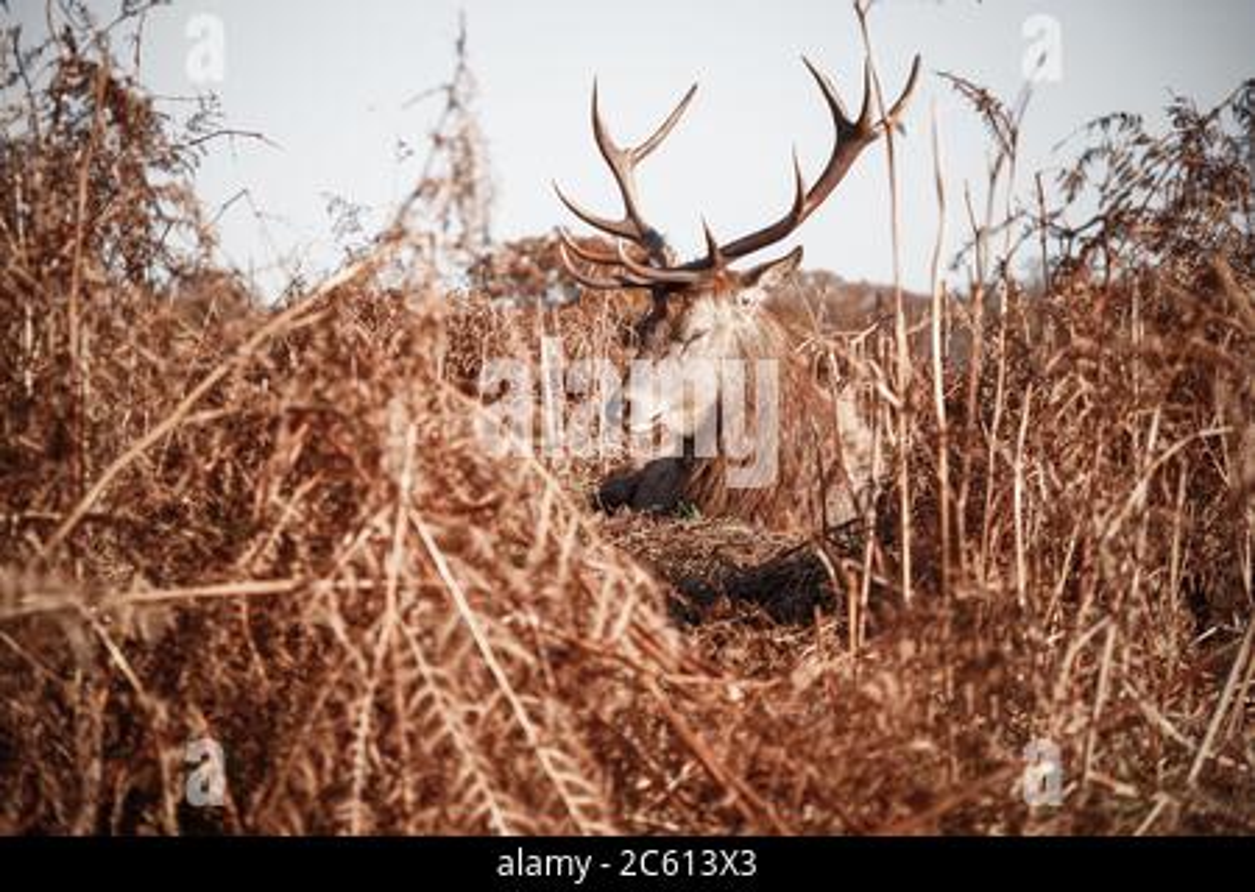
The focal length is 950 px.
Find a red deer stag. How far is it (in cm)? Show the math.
Location: (734, 330)
Endpoints: (695, 85), (757, 519)
Apparent span = √((757 - 695)² + (519 - 85)²) = 438 px
Real span ≈ 98.0 cm
Depth = focal length × real span / apparent span = 950 × 98.0 / 438 = 212.6 cm
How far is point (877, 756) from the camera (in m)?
0.78
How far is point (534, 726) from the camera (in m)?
0.72
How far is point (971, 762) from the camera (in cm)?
80.3
